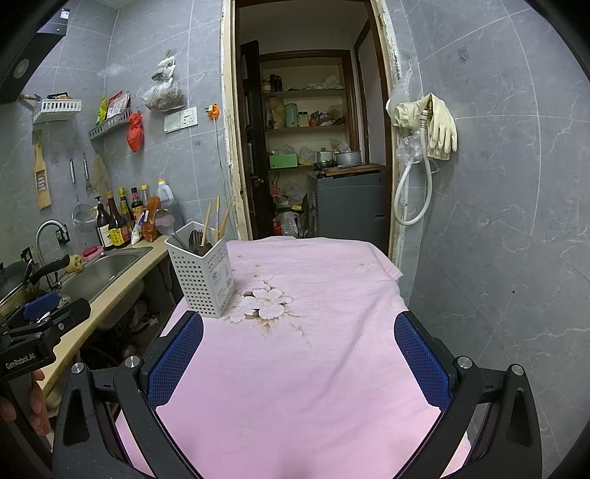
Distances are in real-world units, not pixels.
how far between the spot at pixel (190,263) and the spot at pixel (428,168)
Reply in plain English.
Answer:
It's about 82.9 cm.
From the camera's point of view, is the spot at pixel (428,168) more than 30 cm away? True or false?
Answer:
true
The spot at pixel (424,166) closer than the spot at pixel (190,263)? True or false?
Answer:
false
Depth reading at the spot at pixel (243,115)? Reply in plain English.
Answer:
Somewhere near 90.9 cm.
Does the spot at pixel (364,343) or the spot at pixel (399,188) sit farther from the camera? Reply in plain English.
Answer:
The spot at pixel (399,188), I'd say.
